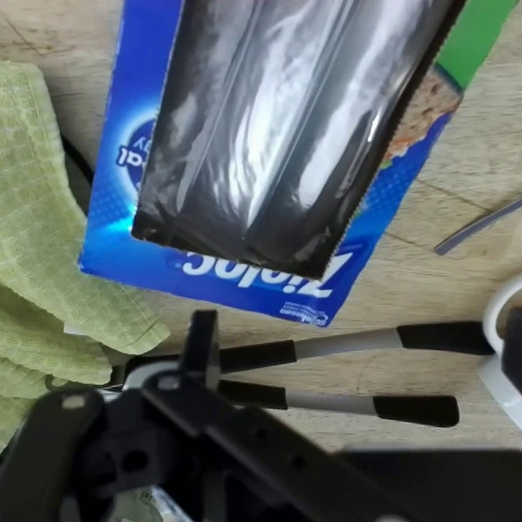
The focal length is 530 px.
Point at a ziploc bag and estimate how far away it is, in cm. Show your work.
Location: (294, 73)
Edge pixels: (163, 87), (388, 141)
Size in pixels = sqrt((388 - 163)^2 + (141 - 87)^2) = 231 px
Physical size: about 8.9 cm
Distance from the camera = focal length * physical size / size in pixels = 530 * 8.9 / 231 = 20.4 cm
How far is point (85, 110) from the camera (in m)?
0.28
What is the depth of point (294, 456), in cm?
8.5
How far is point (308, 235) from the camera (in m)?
0.24
